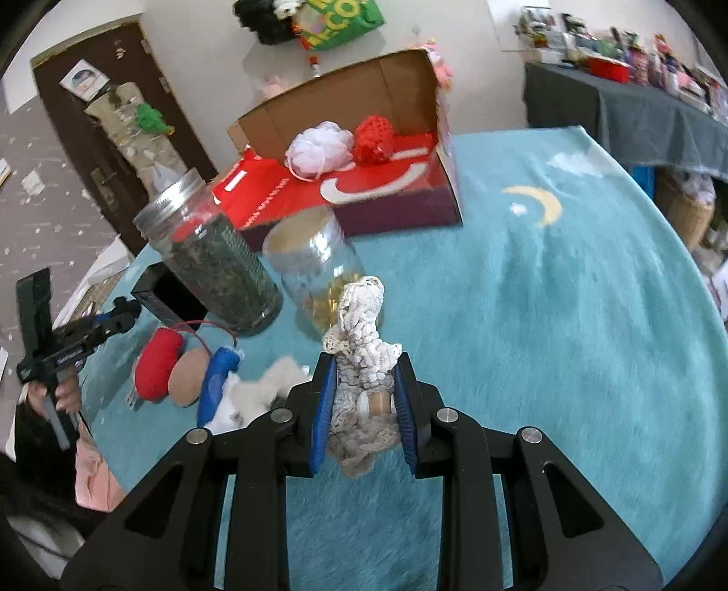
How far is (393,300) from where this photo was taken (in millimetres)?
184

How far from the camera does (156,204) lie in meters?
0.127

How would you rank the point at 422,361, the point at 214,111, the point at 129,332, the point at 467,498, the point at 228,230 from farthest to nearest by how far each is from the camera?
1. the point at 214,111
2. the point at 129,332
3. the point at 228,230
4. the point at 422,361
5. the point at 467,498

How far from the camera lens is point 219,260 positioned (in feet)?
0.549

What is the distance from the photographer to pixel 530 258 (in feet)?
0.540

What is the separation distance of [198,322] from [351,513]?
22.4 centimetres

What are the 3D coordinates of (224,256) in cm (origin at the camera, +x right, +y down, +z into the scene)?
(-9.0, -2.2, 17.0)

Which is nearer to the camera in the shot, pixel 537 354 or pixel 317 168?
pixel 537 354

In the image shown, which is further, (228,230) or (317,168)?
(317,168)

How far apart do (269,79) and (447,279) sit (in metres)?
1.458

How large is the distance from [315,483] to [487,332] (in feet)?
0.402

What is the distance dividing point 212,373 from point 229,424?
5.2 cm

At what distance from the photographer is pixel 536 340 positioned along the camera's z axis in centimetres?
12.8

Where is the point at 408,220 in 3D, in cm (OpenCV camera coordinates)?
(3.7, -5.5, 21.6)

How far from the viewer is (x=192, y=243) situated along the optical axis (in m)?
0.152

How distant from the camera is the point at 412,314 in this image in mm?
171

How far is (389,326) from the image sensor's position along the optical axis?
17.1 cm

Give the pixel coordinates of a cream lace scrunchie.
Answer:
(362,355)
